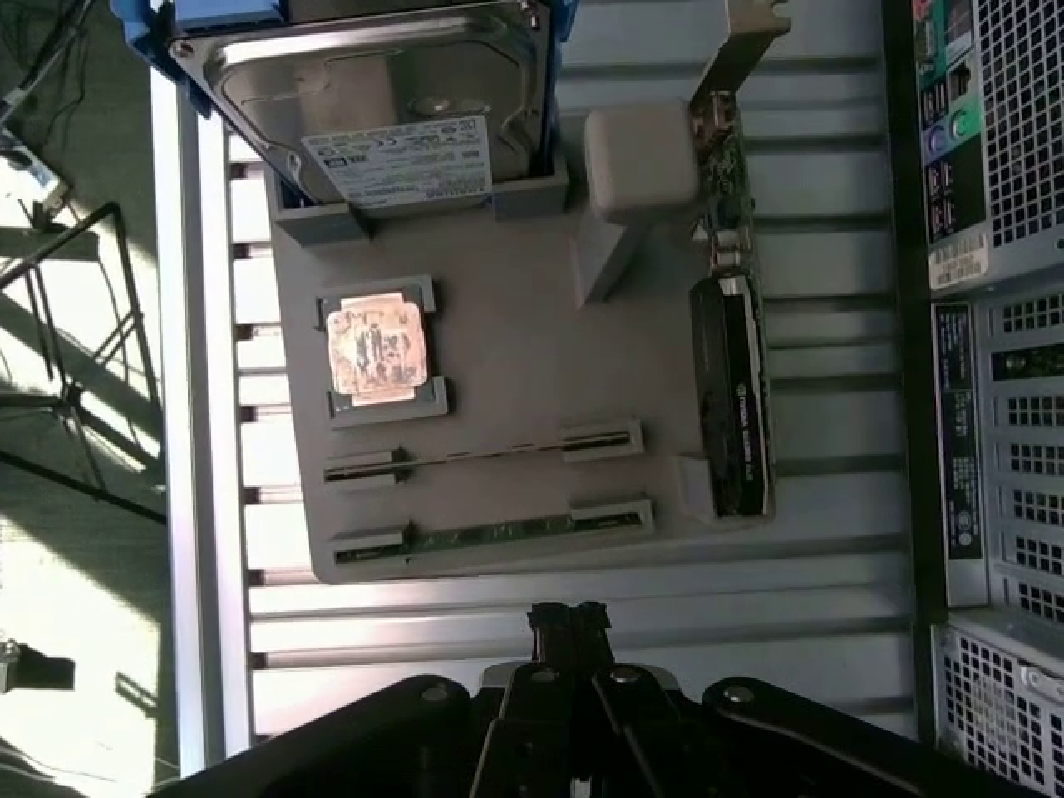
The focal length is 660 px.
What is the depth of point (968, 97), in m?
0.27
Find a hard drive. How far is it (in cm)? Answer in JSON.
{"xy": [383, 112], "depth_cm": 20.5}
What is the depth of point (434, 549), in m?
0.28
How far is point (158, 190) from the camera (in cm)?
31.9
